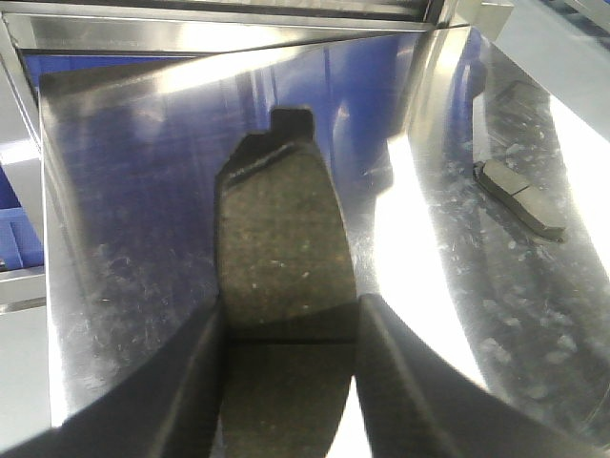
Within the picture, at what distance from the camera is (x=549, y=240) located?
452 mm

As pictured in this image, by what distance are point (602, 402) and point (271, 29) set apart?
0.54 meters

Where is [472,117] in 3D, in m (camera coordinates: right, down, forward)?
(0.217, -0.108, 0.577)

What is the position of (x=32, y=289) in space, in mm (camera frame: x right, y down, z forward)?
(-532, 169, 969)

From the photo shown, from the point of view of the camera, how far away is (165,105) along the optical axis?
0.53 metres

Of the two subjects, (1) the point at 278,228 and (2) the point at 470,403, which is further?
(1) the point at 278,228

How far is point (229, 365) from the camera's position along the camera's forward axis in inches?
4.48

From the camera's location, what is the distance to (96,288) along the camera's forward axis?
1.219ft

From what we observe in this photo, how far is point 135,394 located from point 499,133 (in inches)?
22.33

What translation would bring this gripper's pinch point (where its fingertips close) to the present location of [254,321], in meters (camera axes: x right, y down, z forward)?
(-0.010, -0.002, -0.006)

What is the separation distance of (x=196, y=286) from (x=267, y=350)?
0.28 meters

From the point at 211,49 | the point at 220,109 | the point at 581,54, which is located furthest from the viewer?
the point at 581,54

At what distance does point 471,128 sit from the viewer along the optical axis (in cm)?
56.1

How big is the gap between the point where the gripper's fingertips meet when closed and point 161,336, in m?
0.26

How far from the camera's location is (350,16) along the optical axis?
70.2 cm

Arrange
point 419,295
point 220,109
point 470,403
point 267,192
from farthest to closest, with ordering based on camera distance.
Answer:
point 220,109 > point 419,295 > point 267,192 > point 470,403

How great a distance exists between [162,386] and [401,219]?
395 mm

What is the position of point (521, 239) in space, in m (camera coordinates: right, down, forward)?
(0.216, 0.031, 0.450)

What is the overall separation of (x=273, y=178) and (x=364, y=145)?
42.1 centimetres

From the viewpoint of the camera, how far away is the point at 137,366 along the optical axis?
1.099 feet

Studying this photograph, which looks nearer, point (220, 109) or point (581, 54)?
point (220, 109)

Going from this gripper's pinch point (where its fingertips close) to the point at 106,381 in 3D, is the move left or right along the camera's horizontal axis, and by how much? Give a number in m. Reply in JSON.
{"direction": "left", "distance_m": 0.129}

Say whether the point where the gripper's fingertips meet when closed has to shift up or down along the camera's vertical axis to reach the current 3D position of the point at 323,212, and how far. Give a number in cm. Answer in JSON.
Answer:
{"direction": "up", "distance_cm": 2.9}

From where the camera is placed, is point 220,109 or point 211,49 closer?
point 220,109

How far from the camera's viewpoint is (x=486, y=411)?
69mm

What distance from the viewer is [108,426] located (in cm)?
6.4

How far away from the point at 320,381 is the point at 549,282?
0.37 metres
